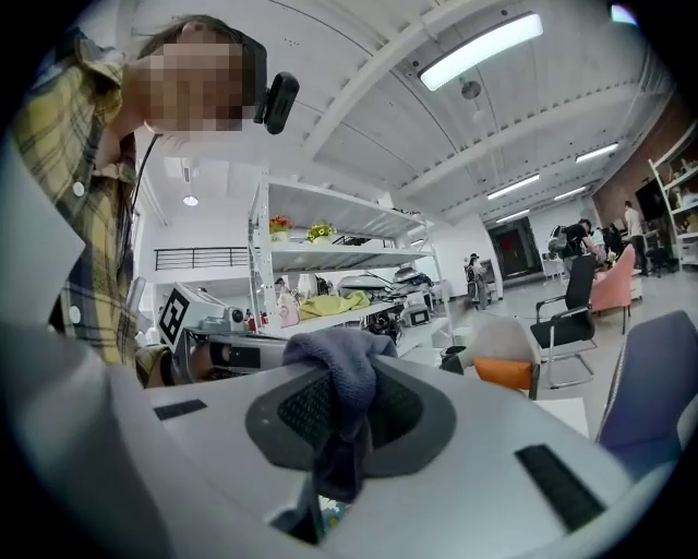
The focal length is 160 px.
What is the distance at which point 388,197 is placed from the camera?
102.82 inches

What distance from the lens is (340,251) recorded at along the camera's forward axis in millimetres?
1049

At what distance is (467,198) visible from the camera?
3577 mm

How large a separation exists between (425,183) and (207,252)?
7314 millimetres

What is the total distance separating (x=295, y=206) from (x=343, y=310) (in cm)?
84.7

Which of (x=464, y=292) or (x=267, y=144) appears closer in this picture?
(x=267, y=144)

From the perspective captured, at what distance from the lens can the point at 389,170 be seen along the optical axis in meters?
2.434

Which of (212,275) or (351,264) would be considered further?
(212,275)

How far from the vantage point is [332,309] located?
107.1 cm

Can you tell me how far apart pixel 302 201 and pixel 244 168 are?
4.329 m

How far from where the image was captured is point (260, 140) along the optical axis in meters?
1.344

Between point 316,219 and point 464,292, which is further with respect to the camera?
point 464,292

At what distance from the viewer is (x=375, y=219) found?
172.3cm

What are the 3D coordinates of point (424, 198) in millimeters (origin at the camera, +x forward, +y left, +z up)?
(3441, -1623, 1737)

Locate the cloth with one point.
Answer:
[343,376]

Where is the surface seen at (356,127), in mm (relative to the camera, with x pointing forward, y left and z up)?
(1550, -20, 1707)

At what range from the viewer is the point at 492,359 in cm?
73.6

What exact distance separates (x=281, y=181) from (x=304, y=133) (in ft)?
4.013
